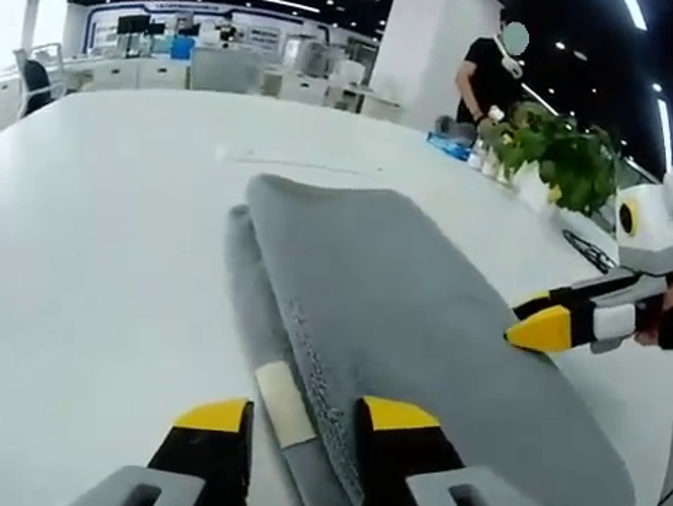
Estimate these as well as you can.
please estimate depth for the white pillar seen at (438, 45) The z-distance from the camera to the white pillar seen at (438, 45) is 2590 millimeters.
Which of the two, the person seen at (490, 76) or the potted plant seen at (570, 154), is further from the camera? In terms of distance to the camera, between the person seen at (490, 76) and the potted plant seen at (570, 154) the larger belongs to the person.
quick q: the white table seen at (53, 271) farther from cam than point (141, 45)? no
Compute the norm of the vector from the white pillar seen at (438, 45) to the potted plant seen at (570, 154). In the real scene, the white pillar seen at (438, 45) and the potted plant seen at (570, 154) are separated by 2864 millimeters, point to point.
Let me know how far beyond point (196, 130) point (416, 26) sits along the viewing direction. With point (196, 130) set to zero depth, point (416, 26) sits at 2315 millimeters.
I'd like the distance from the camera to the grey towel seen at (416, 314). The distance from the camera to the grey towel seen at (416, 314) comes out to 178 millimeters.
Which one is less deep in the scene, point (230, 137) or point (259, 349)? When point (230, 137) and point (259, 349) are compared by distance to the camera, the closer is point (259, 349).
